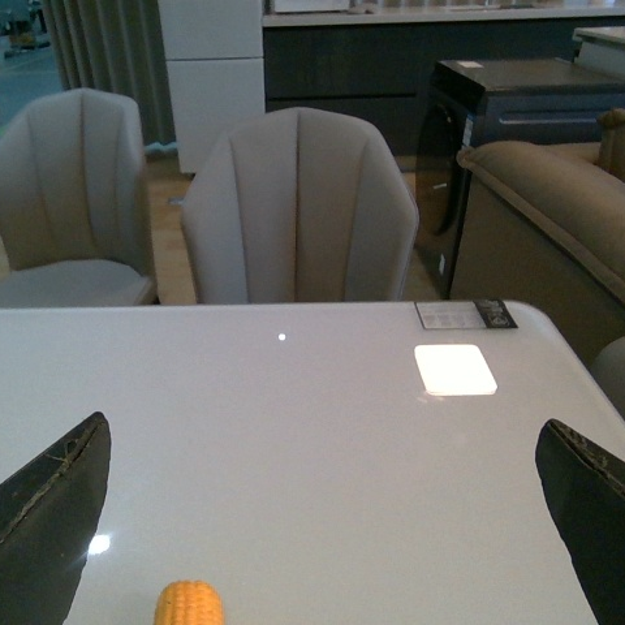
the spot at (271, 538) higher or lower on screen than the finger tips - lower
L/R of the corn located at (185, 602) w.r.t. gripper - left
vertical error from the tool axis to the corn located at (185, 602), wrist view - down 28.7 centimetres
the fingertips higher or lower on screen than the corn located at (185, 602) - higher
